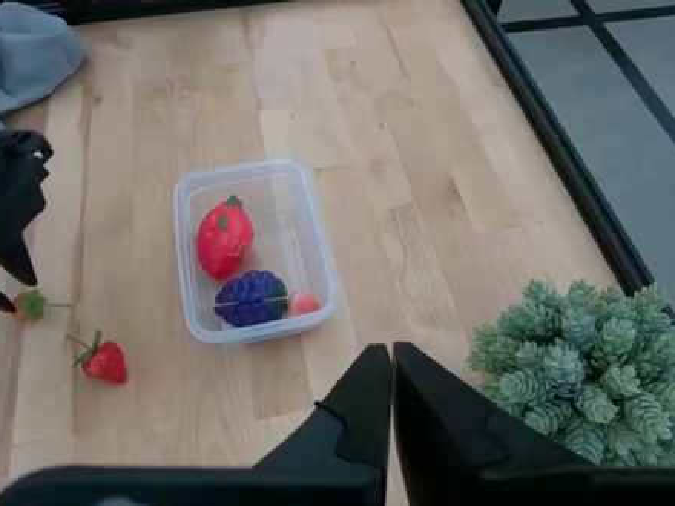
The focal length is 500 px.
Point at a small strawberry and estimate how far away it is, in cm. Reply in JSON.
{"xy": [100, 359], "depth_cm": 38.8}
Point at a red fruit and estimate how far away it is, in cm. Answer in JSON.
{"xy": [226, 232], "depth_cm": 42.7}
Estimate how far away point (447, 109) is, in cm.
57.4
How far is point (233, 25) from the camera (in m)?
0.648
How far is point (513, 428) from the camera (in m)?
0.066
